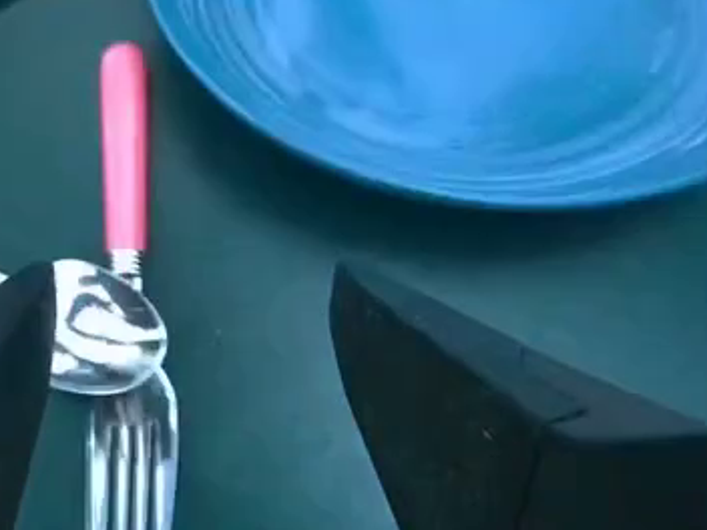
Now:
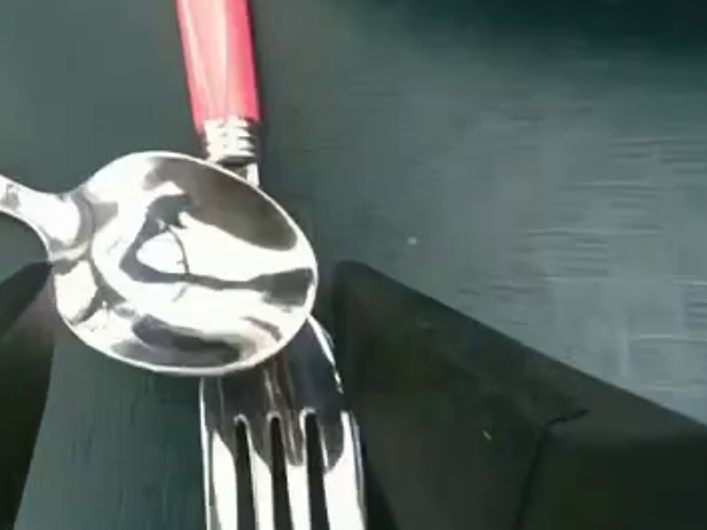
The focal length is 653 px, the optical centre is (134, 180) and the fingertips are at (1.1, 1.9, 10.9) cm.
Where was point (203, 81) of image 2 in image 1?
[115, 221]
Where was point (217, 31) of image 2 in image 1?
[128, 189]
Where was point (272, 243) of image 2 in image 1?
[144, 325]
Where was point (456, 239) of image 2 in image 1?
[247, 336]
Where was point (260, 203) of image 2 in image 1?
[140, 301]
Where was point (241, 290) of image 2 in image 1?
[128, 346]
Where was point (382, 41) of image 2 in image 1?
[219, 217]
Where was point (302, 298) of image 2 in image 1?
[156, 357]
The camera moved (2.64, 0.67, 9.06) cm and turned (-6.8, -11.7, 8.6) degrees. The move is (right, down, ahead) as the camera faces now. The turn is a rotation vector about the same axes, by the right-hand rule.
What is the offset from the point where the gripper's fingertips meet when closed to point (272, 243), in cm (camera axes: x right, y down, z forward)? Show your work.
Same point in image 1: (144, 325)
Lens distortion: small, but the shift is too small to rely on once the turn is undone
Estimated depth ≈ 11.0 cm
Right of the camera = (x - centre x) · depth / focal length = (272 - 134) · 11.0 / 653 = 2.3 cm
Down from the camera = (y - centre y) · depth / focal length = (243 - 180) · 11.0 / 653 = 1.1 cm
Offset = (right, down, depth) - fingertips = (2.3, 1.1, 11.0) - (1.1, 1.9, 10.9) = (1.2, -0.8, 0.1) cm
Between the fingers? yes
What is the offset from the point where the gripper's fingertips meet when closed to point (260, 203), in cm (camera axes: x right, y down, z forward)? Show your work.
Same point in image 1: (140, 301)
Lens distortion: small
With the camera's turn undone = (140, 301) rotated by (6.8, 11.7, -8.6) degrees = (287, 212)
Shift in x = 287 - 260 = 27 px
Pixels from centre = 287 - 134 = 153 px
Depth = (focal length · move right - pixels from centre · move ahead) / shift = (653 · 2.64 - 153 · 9.06) / 27 = (1723.92 - 1386.18) / 27 = 337.74 / 27 = 12.5 cm
Right of the camera = (x - centre x) · depth / focal length = (260 - 134) · 12.5 / 653 = 2.4 cm
Down from the camera = (y - centre y) · depth / focal length = (203 - 180) · 12.5 / 653 = 0.4 cm
Offset = (right, down, depth) - fingertips = (2.4, 0.4, 12.5) - (1.1, 1.9, 10.9) = (1.3, -1.5, 1.6) cm
Between the fingers? no
